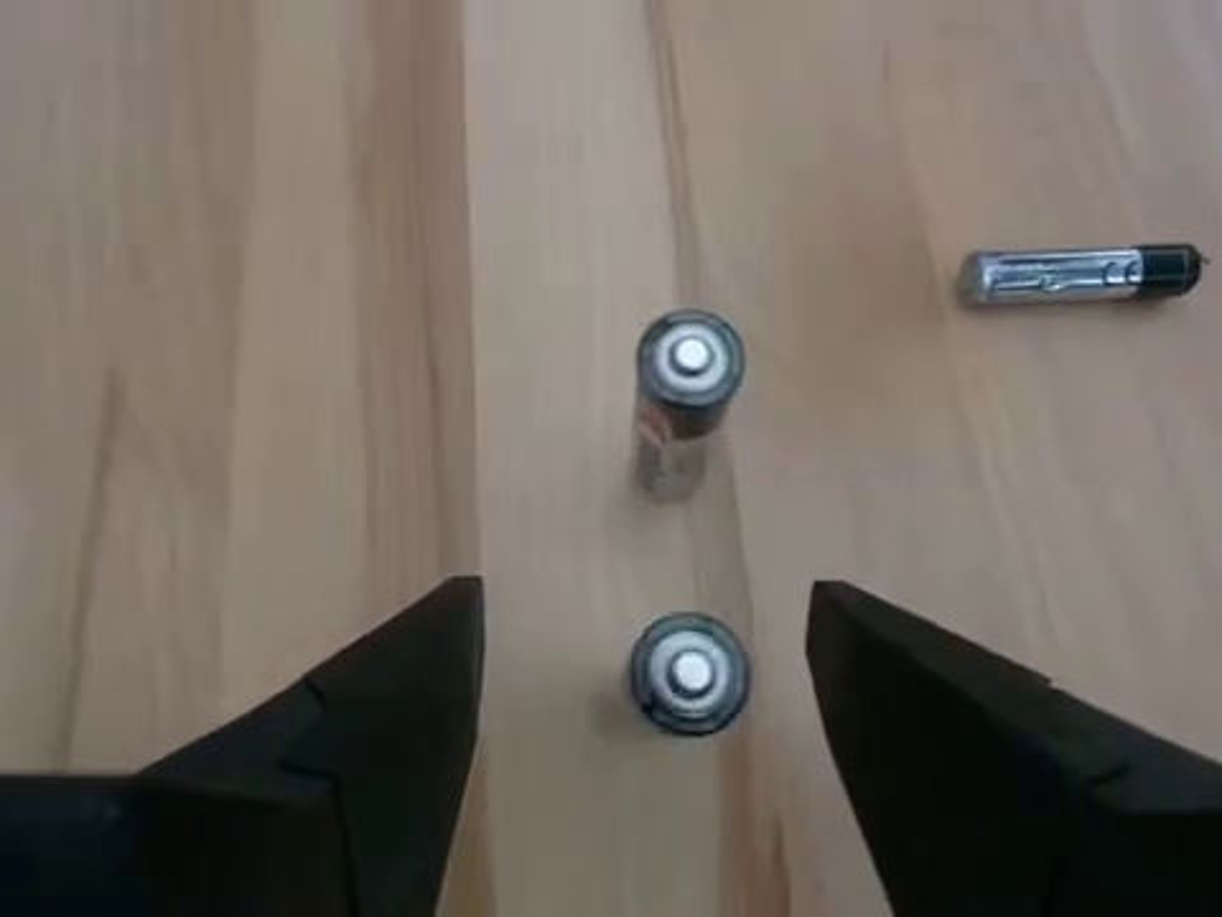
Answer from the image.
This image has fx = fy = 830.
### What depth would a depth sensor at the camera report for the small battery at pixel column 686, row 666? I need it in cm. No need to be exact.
9 cm or so.

